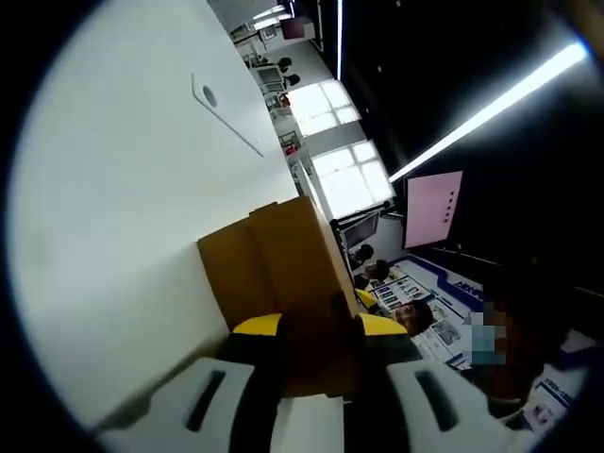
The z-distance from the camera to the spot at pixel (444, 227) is 1129 millimetres.
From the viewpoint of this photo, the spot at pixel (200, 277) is 120 millimetres away.
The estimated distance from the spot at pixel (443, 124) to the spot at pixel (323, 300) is 3252 millimetres.
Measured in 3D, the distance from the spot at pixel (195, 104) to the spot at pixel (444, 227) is 1396 millimetres.
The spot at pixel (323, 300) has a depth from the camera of 107 millimetres.
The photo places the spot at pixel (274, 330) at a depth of 89 millimetres.
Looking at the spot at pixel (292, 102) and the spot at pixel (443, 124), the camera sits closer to the spot at pixel (443, 124).
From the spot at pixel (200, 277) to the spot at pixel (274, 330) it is 70 millimetres.
